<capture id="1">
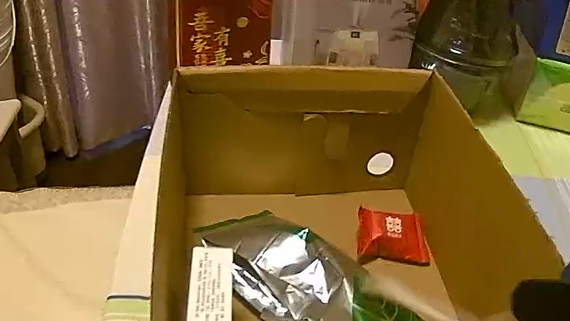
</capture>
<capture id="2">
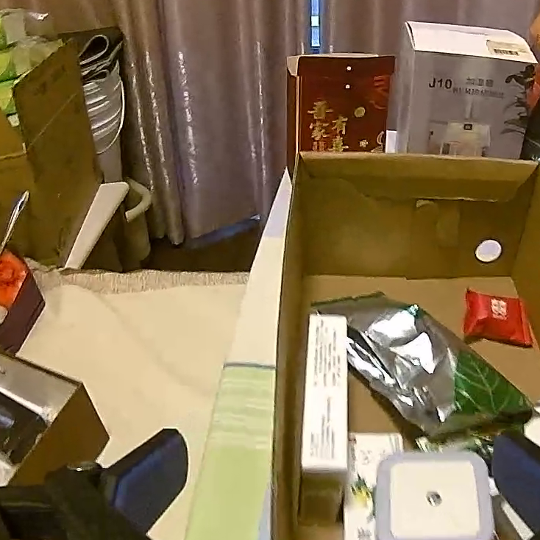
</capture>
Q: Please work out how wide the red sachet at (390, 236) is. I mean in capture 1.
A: About 3.9 centimeters.
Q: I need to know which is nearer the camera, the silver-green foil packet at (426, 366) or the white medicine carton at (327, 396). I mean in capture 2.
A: The white medicine carton.
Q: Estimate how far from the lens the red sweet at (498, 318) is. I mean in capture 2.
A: About 44.7 centimeters.
